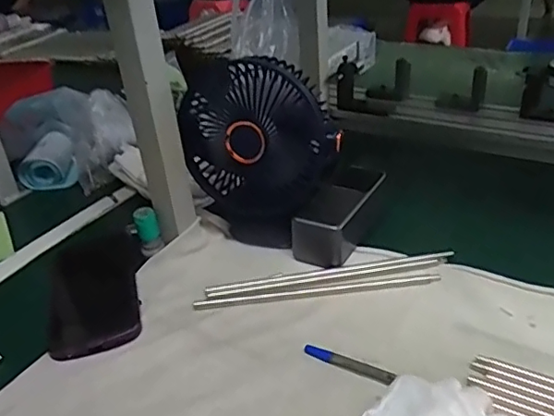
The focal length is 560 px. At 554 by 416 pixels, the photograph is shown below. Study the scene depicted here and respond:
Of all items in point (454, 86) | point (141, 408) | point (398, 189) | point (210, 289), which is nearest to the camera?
point (141, 408)

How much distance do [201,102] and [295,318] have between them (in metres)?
0.239

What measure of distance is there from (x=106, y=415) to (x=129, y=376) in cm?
3.7

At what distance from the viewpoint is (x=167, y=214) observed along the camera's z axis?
575mm

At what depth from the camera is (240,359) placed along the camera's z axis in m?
0.462

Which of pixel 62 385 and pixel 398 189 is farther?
pixel 398 189

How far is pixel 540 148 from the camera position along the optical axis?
0.740 m

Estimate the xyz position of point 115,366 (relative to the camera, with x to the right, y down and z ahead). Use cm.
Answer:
(-13.5, 13.2, 47.1)

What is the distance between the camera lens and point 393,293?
524 mm

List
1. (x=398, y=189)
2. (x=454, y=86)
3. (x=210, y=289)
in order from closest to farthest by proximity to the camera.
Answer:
(x=210, y=289) → (x=398, y=189) → (x=454, y=86)

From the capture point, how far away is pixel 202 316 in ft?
1.700

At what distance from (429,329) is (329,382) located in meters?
0.101

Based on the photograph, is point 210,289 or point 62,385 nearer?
point 62,385

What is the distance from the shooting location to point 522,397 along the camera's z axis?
400mm

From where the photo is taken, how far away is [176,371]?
0.456m

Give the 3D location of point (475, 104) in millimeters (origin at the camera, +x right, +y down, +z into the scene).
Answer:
(280, -146, 799)

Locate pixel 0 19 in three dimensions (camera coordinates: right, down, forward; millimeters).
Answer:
(-887, -603, 1810)

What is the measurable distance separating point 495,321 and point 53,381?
0.368 metres

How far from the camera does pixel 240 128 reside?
0.524 meters

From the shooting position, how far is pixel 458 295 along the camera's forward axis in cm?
50.4

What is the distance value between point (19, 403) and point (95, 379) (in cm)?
5.8

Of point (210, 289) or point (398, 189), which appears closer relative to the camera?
point (210, 289)

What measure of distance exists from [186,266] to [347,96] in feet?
1.317
